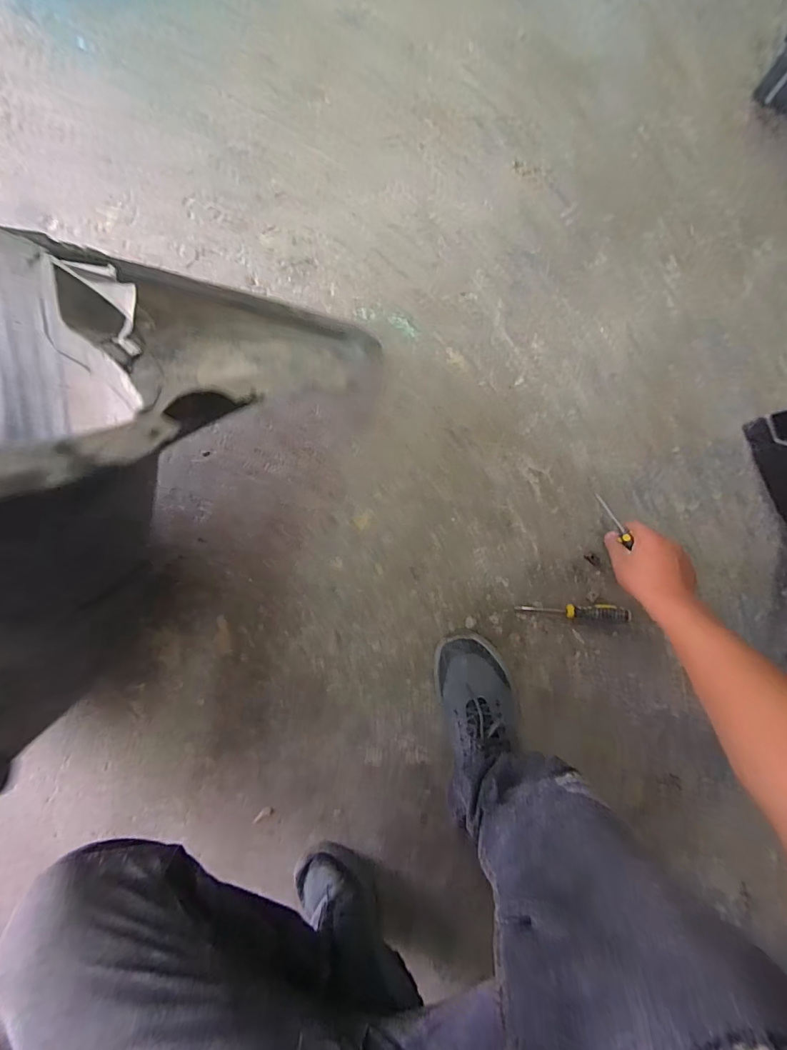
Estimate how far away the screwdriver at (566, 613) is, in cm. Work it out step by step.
Edge pixels: (514, 609), (631, 614)
Actual span across the view ~ 17.8 cm
Apparent span = sqrt((631 - 514)**2 + (614 - 609)**2) = 117 px
Focal length ~ 420 px
Depth = focal length * actual span / apparent span = 420 * 17.8 / 117 = 63.9 cm
